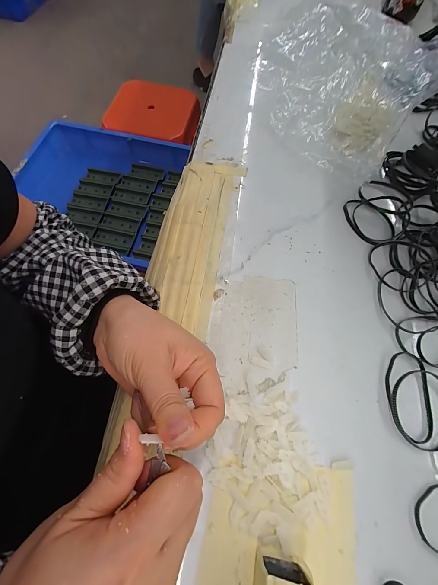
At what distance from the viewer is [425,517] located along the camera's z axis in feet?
0.685

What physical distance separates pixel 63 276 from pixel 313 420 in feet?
0.823

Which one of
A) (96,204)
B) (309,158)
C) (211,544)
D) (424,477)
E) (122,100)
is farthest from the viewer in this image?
(122,100)

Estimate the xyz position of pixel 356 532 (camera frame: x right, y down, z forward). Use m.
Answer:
(0.102, 0.178, 0.205)

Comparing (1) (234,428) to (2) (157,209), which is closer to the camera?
(1) (234,428)

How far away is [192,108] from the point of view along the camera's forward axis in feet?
2.624

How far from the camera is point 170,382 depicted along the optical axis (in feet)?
0.532

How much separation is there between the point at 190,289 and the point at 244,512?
18.4 centimetres

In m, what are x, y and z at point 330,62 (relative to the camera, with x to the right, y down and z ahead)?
(0.131, -0.271, 0.289)

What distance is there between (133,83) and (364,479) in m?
1.116

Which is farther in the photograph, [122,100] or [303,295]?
[122,100]

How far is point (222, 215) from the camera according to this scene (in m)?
0.303

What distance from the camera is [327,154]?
33.4 cm

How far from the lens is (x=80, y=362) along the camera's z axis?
21.1cm

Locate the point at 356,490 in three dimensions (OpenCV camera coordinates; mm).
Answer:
(108, 155, 215)

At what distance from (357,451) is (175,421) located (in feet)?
0.559

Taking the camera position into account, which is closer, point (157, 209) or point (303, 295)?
point (303, 295)

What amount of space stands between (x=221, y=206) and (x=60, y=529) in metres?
0.293

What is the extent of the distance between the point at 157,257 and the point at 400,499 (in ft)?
0.979

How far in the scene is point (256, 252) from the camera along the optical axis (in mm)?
289

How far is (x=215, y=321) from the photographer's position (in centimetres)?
25.6

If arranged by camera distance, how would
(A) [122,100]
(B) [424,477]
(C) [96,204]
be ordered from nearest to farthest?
(B) [424,477]
(C) [96,204]
(A) [122,100]

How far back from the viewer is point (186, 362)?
18.4 cm
